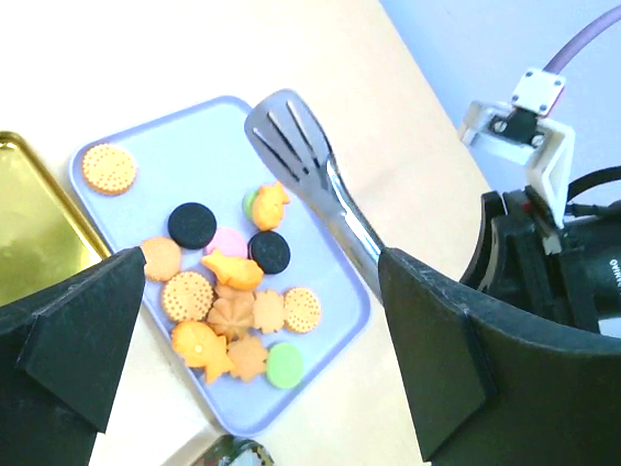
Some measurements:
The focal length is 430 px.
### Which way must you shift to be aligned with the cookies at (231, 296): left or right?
left

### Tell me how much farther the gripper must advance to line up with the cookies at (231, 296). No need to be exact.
approximately 102 mm

